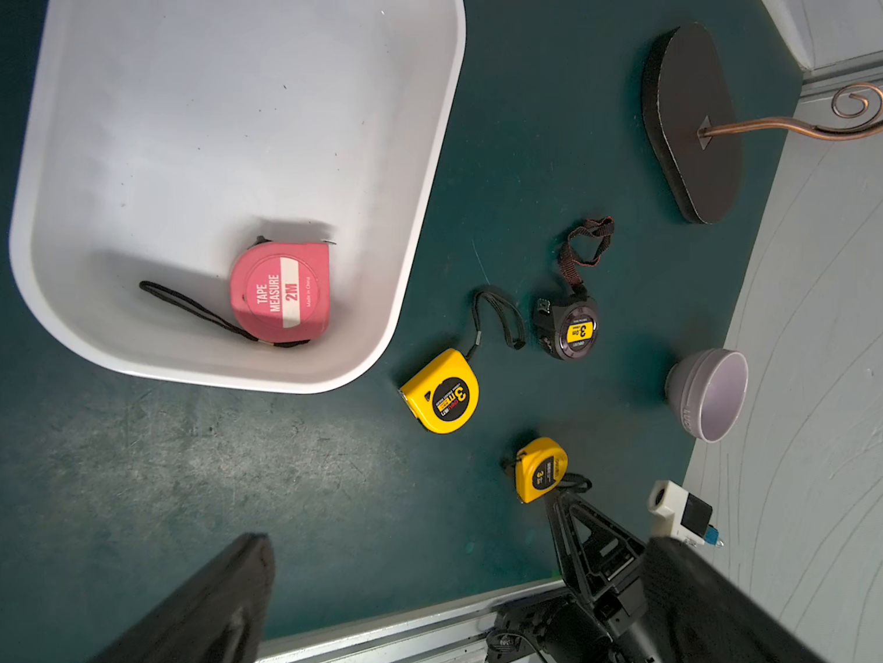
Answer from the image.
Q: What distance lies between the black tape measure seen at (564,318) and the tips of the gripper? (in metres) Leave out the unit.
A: 0.289
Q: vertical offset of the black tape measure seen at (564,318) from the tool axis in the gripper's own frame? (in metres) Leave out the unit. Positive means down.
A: 0.059
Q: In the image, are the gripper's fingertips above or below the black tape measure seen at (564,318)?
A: below
